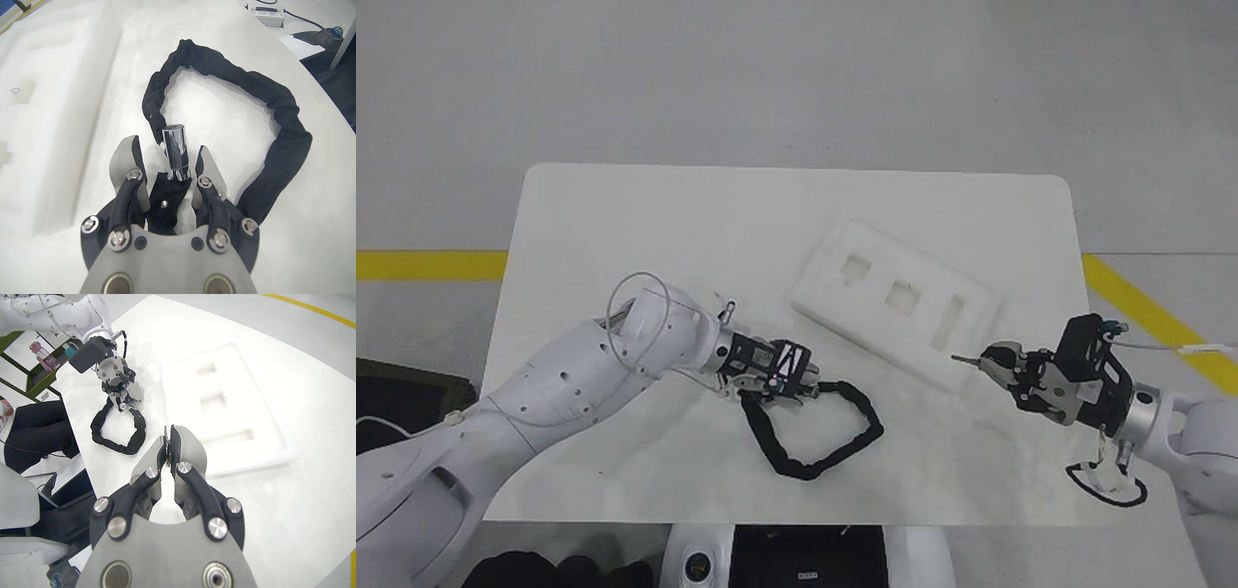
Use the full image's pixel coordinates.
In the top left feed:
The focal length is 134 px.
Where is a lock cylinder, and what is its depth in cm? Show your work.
Position in the image: (177, 150)
Opposite edges: (166, 154), (187, 151)
Span in the image = √((187 - 166)² + (154 - 151)²) = 21 px
Real span ≈ 1.8 cm
Depth = focal length · real span / span in the image = 134 · 1.8 / 21 = 11.5 cm
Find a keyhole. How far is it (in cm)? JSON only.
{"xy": [174, 127], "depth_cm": 11.1}
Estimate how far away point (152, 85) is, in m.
0.147
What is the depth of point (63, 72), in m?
0.140
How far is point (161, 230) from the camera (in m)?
0.112
